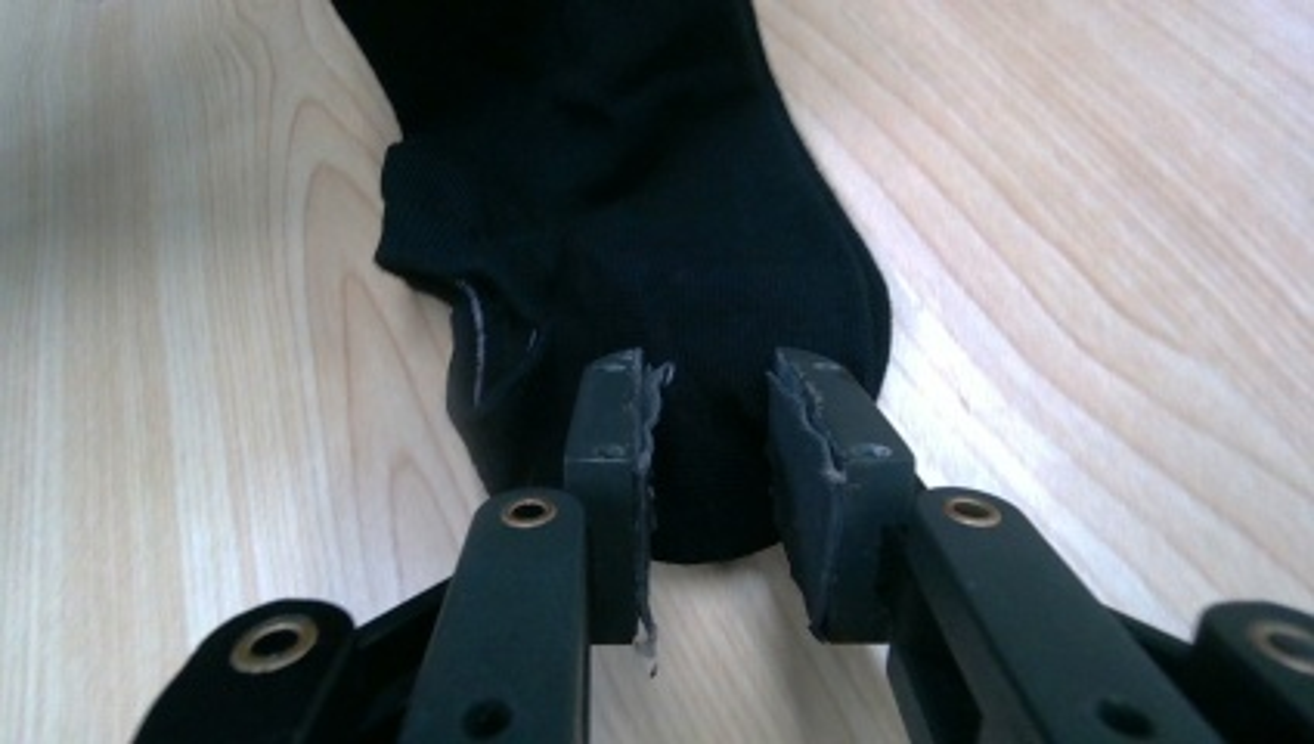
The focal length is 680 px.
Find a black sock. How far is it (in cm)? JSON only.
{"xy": [615, 215], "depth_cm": 12.8}
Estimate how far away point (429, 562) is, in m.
0.12
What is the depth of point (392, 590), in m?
0.12
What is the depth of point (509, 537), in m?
0.06
